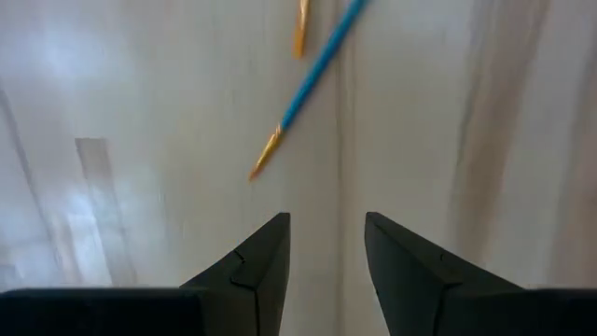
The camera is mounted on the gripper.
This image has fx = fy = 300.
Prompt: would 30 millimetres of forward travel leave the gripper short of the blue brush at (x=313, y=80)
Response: Yes.

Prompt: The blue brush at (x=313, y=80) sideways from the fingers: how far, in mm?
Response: 5 to the left

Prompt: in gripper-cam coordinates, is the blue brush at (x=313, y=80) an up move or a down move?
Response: up

